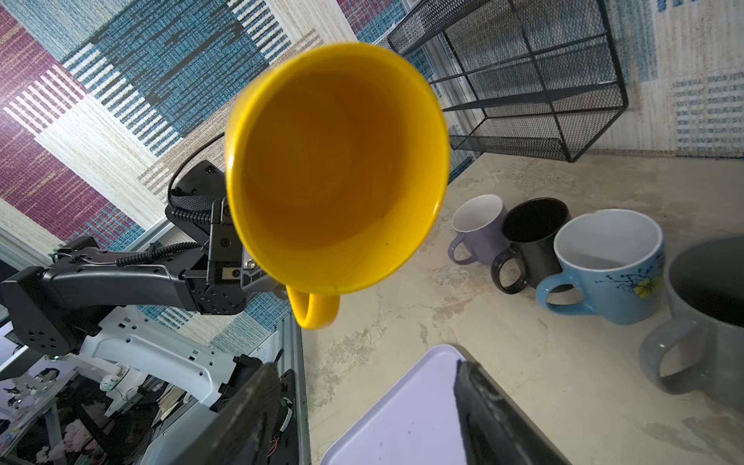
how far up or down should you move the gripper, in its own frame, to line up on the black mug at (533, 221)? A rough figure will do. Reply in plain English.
For the arm to point straight at the black mug at (533, 221), its up/down shift in the gripper's frame is 8 centimetres down.
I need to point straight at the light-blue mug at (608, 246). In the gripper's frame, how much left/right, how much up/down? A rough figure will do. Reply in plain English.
In the tool frame, pointing the fingers straight at the light-blue mug at (608, 246) calls for a shift of 28 centimetres right and 6 centimetres down.
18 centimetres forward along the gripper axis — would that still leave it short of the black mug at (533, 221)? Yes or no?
Yes
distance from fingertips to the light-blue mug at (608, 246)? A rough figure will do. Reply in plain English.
Distance from the fingertips to the light-blue mug at (608, 246): 35 centimetres.
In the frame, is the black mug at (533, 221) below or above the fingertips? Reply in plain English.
The black mug at (533, 221) appears above the fingertips in the frame.
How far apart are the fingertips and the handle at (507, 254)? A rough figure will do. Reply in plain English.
The straight-line distance between the gripper tips and the handle at (507, 254) is 32 centimetres.
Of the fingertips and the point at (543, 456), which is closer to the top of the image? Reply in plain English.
The fingertips are closer to the top edge than the point at (543, 456).
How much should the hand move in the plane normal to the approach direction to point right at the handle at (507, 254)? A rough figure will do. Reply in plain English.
In the gripper's frame, pointing the fingers straight at the handle at (507, 254) calls for a shift of 19 centimetres right and 10 centimetres down.
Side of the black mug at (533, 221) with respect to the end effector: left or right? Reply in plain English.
For alignment with the black mug at (533, 221), the direction of travel is right.
